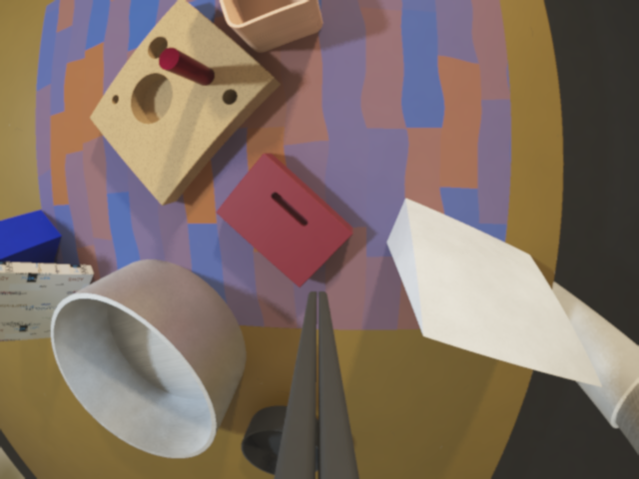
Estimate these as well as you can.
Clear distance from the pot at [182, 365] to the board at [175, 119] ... 2 inches
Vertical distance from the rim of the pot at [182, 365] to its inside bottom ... 3 inches
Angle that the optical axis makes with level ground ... 74°
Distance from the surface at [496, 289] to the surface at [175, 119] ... 8 inches
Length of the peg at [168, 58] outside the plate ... 2 inches
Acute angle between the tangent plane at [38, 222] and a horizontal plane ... 90°
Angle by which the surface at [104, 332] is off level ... 89°
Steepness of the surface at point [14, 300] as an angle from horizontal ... 63°
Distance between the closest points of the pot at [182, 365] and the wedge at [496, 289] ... 5 inches
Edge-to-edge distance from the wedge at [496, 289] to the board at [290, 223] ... 1 inch
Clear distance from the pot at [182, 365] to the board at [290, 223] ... 2 inches
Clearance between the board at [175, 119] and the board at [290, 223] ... 1 inch
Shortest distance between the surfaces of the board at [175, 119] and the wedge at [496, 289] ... 4 inches
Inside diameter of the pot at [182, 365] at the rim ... 5 inches
